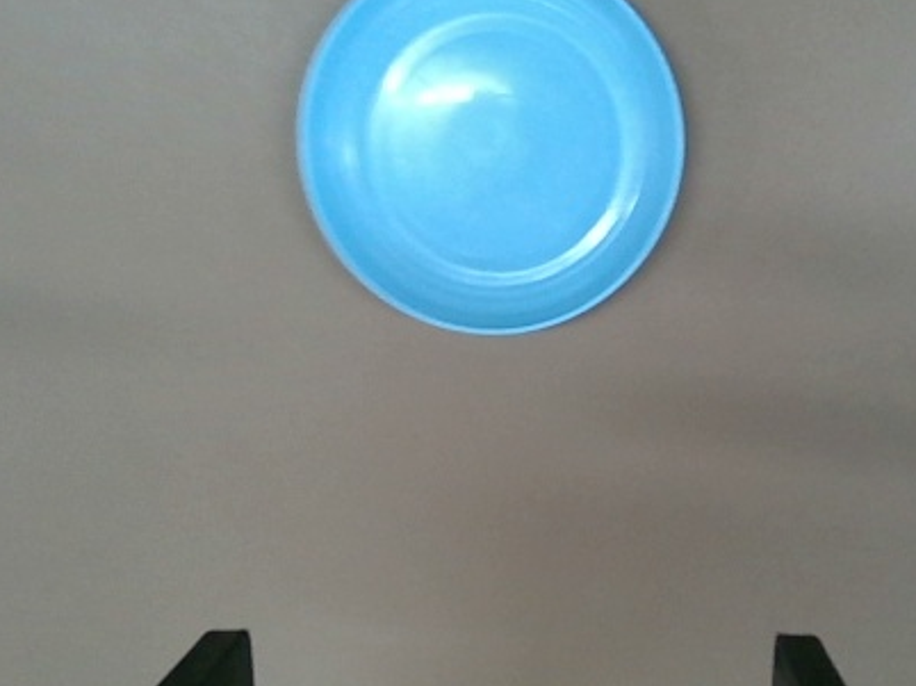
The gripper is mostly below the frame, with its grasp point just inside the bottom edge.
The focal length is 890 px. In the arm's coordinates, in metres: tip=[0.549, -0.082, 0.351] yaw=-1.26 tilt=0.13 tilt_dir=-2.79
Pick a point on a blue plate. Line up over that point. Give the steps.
Blue plate: pixel (493, 105)
Going straight down, the gripper lands at: (545, 327)
Gap right in the picture ~ -0.024 m
Gap up in the picture ~ 0.123 m
Picture right, in the arm's axes = (cos(yaw), sin(yaw)) = (cos(-1.26), sin(-1.26)) = (0.306, -0.952)
Picture up, in the arm's axes = (-sin(yaw), cos(yaw)) = (0.952, 0.306)
Move = gap right * picture right + gap up * picture up = -0.024 * (0.306, -0.952) + 0.123 * (0.952, 0.306) = (0.110, 0.060) m
Target = tip + move = (0.549, -0.082) + (0.110, 0.060) = (0.659, -0.022) m
Distance to move = sqrt(0.110**2 + 0.060**2) = 0.125 m
Lined up to begin with (within 0.02 m)? 0.125 >= 0.02, so no
